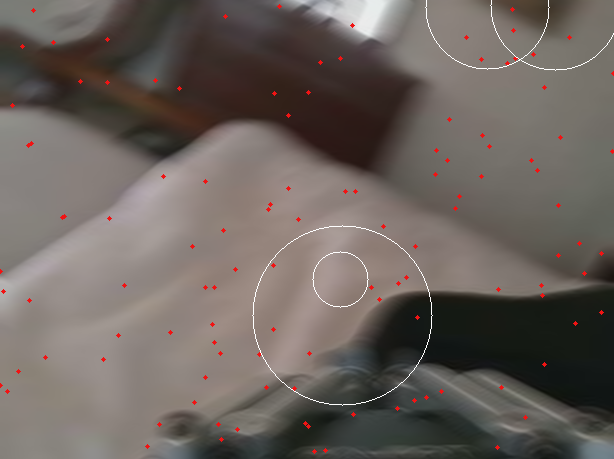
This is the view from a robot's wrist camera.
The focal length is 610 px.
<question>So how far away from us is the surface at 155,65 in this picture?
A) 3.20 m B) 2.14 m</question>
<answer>A</answer>
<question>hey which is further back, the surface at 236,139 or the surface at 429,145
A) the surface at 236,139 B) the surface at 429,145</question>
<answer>B</answer>
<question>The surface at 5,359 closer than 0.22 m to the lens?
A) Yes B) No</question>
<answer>B</answer>
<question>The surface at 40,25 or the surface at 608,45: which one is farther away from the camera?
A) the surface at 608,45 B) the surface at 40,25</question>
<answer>A</answer>
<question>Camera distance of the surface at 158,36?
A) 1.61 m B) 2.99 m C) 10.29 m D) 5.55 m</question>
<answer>B</answer>
